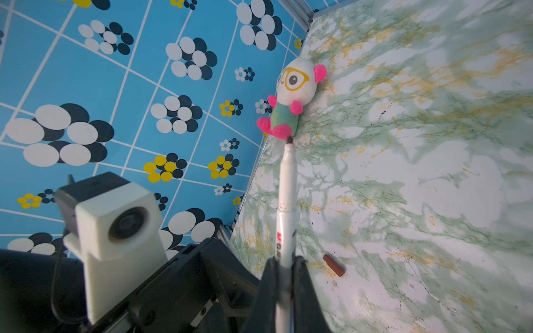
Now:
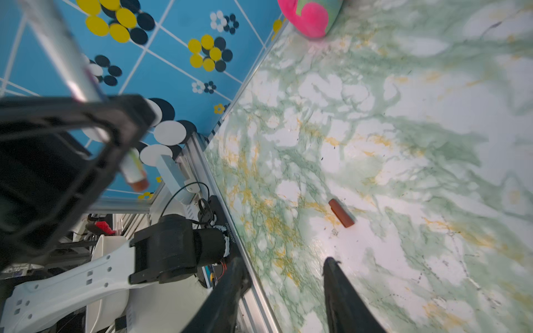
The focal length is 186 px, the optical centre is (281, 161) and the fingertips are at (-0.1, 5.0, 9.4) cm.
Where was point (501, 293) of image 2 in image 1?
[453, 300]
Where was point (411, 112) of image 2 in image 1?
[356, 176]
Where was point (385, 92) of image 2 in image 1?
[338, 165]
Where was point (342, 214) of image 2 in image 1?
[335, 265]
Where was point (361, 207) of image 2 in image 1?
[346, 256]
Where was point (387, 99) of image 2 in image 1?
[341, 170]
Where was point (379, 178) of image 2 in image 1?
[351, 229]
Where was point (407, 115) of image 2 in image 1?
[355, 178]
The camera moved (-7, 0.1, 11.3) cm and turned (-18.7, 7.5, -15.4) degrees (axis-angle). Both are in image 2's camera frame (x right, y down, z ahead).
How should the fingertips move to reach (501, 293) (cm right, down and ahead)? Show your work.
Match in image 1: (453, 300)
Lens distortion: small
Corrected for the turn = (453, 300) rotated by (18.7, -7.5, 15.4) degrees = (364, 241)
Shift in x = 364 − 501 = -137 px
Pixels from centre = 364 − 281 = 83 px
Depth = (focal length × move right − pixels from centre × move ahead) ÷ shift = (186 × (-7) − 83 × 11.3) ÷ (-137) = (-1302 − 937.9) ÷ (-137) = -2239.9 ÷ (-137) = 16.3 cm
Right of the camera ≈ 19.4 cm
Down from the camera ≈ 10.9 cm
From the fingertips = (right, down, depth) − fingertips = (19.4, 10.9, 16.3) − (-0.1, 5.0, 9.4) = (19.5, 5.9, 6.9) cm
Is that point where the fingertips would close? no
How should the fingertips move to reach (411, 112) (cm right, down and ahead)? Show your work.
Match in image 1: (356, 176)
Lens distortion: small
Corrected for the turn = (356, 176) rotated by (18.7, -7.5, 15.4) degrees = (331, 132)
Shift in x = 331 − 411 = -80 px
Pixels from centre = 331 − 281 = 50 px
Depth = (focal length × move right − pixels from centre × move ahead) ÷ shift = (186 × (-7) − 50 × 11.3) ÷ (-80) = (-1302 − 565) ÷ (-80) = -1867 ÷ (-80) = 23.3 cm
Right of the camera ≈ 16.2 cm
Down from the camera ≈ -5.7 cm
From the fingertips = (right, down, depth) − fingertips = (16.2, -5.7, 23.3) − (-0.1, 5.0, 9.4) = (16.3, -10.7, 13.9) cm
Is that point where the fingertips would close? no
